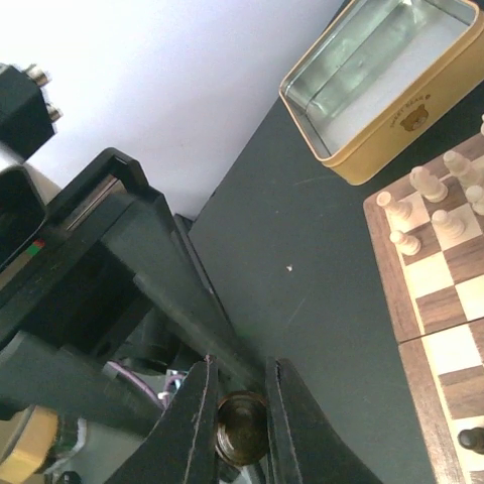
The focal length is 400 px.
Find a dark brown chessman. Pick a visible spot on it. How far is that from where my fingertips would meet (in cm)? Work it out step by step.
Where the fingertips would meet: pixel (241, 380), depth ≈ 9.6 cm
Dark brown chessman: pixel (477, 439), depth ≈ 22.7 cm
Forward = object depth - fingertip depth = 22.7 - 9.6 = 13.1 cm
Right of the fingertips ≈ 14.1 cm
Down from the fingertips ≈ 8.1 cm
Total distance = sqrt(forward^2 + right^2 + down^2) = sqrt(13.1^2 + 14.1^2 + 8.1^2) = 20.9 cm
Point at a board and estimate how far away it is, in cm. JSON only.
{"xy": [472, 299], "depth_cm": 27.5}
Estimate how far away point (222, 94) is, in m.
0.66
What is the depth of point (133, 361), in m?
0.42
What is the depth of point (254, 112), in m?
0.70
